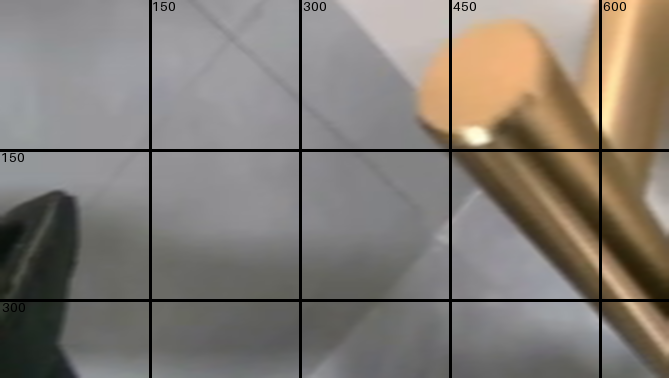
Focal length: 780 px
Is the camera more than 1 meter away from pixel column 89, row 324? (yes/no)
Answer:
No.
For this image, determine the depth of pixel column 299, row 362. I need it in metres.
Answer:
0.911 meters.
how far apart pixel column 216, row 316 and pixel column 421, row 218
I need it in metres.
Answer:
0.248 meters.
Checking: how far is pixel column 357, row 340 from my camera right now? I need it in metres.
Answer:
0.934 meters.
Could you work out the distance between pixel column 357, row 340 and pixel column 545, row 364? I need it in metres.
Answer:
0.224 meters.
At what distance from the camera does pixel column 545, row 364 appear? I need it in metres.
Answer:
0.832 meters.
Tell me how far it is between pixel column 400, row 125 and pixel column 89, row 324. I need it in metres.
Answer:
0.362 meters.
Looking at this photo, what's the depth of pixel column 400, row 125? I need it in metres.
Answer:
0.781 meters.
